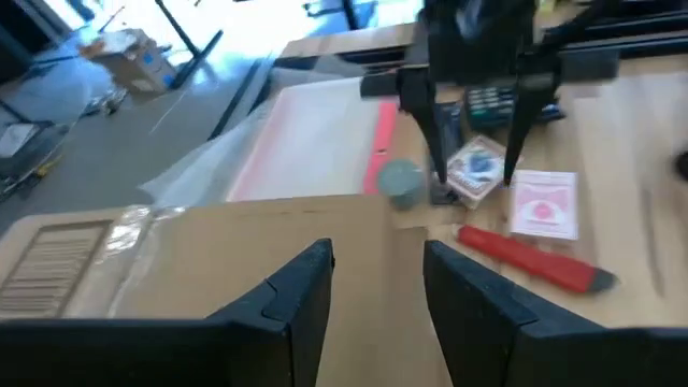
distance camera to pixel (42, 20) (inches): 126
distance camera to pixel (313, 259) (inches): 3
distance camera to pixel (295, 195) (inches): 21
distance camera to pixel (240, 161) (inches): 24
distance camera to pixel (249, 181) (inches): 23
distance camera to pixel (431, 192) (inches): 19
